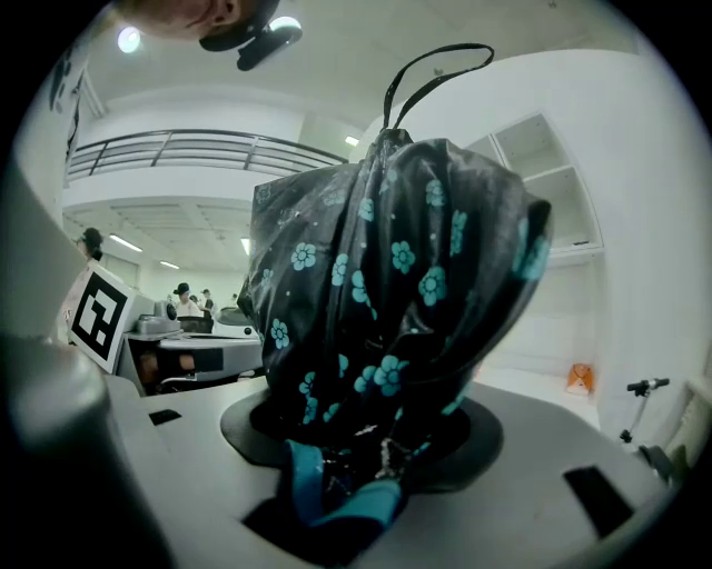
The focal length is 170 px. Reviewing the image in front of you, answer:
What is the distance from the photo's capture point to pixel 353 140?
9.049ft

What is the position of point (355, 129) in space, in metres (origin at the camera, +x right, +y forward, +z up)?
(-0.047, 2.636, 3.081)

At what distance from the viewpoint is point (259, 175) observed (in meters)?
1.929

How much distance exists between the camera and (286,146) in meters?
2.128

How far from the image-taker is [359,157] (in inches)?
94.47

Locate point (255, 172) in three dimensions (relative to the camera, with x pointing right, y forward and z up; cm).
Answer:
(-143.9, 188.7, 156.8)

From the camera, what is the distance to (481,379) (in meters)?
0.787

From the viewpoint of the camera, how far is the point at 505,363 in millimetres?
688

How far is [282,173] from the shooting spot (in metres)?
2.196

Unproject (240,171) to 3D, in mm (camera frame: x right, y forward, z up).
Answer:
(-1608, 1776, 1551)

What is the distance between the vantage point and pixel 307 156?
2.358 meters

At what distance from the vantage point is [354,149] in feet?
8.611
